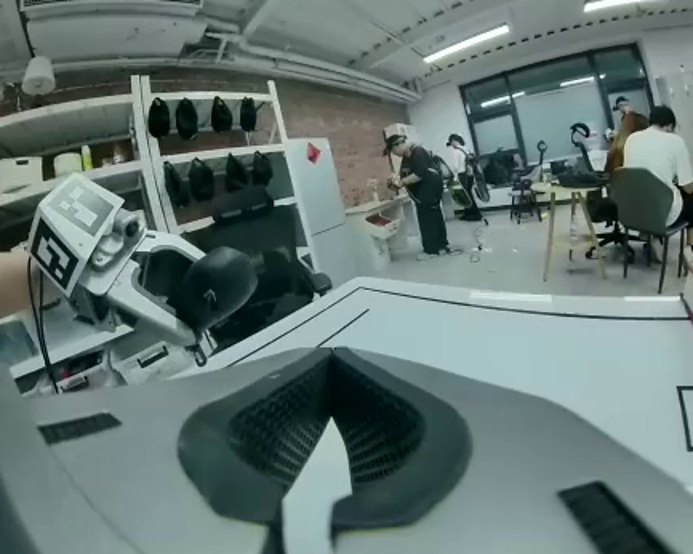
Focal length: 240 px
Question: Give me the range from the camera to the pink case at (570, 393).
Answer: Not in frame.

Question: What's the depth of the spot at pixel (380, 15) in this frame?
Answer: 1.80 m.

Question: How far away does the spot at pixel (352, 197) sit from the point where this was shot?
Answer: 3.29 m.

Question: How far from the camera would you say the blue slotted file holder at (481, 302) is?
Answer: Not in frame.

